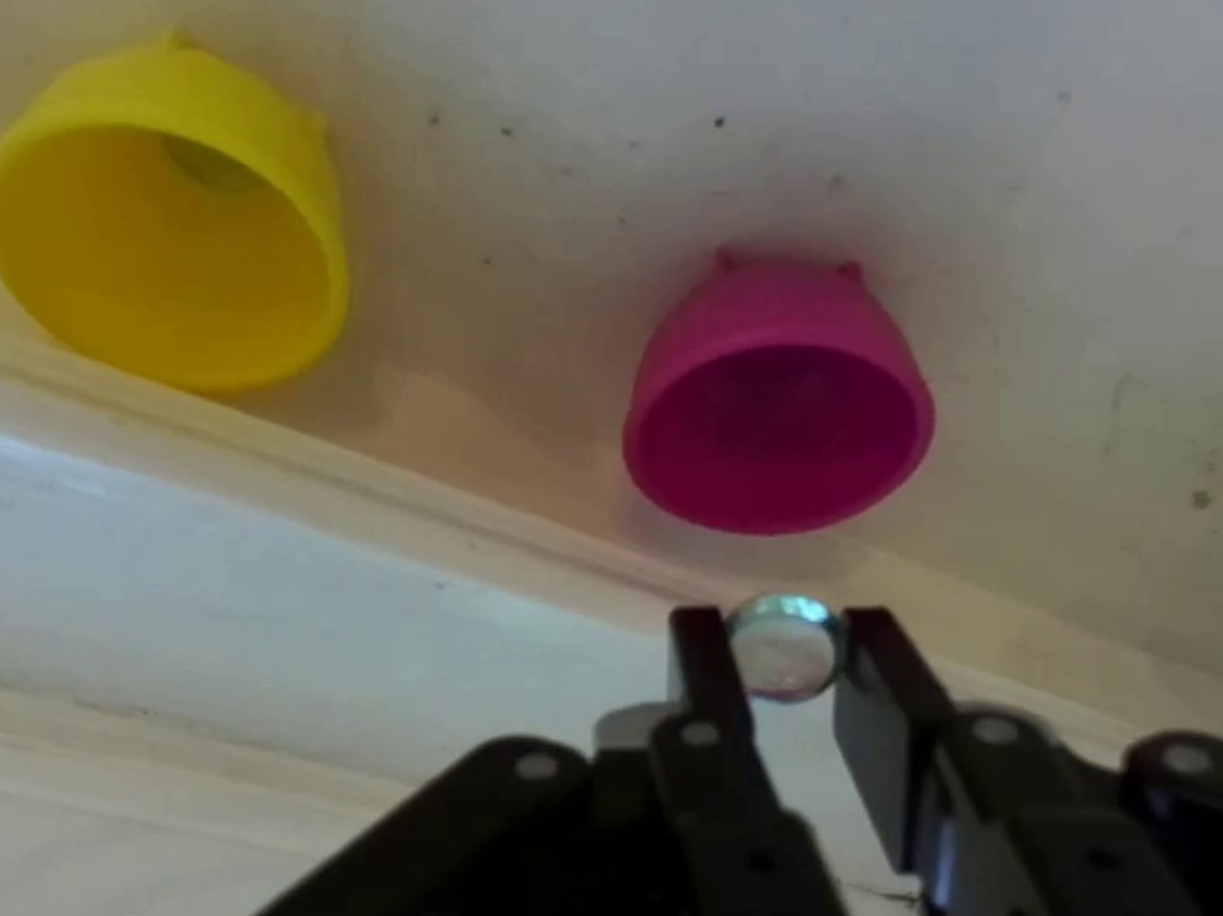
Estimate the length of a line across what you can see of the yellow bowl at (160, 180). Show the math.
Actual size: about 5.7 cm
Edge pixels: (127, 50), (195, 389)
Size in the image = sqrt((195 - 127)^2 + (389 - 50)^2) = 346 px
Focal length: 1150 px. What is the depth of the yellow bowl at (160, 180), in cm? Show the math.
Depth = focal length * actual size / size in the image = 1150 * 5.7 / 346 = 18.9 cm
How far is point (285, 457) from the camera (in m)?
0.193
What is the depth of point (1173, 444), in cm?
27.0
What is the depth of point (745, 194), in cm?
21.7
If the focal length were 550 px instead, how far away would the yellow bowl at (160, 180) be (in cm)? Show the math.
Depth = focal length * actual size / size in the image = 550 * 5.7 / 346 = 9.1 cm
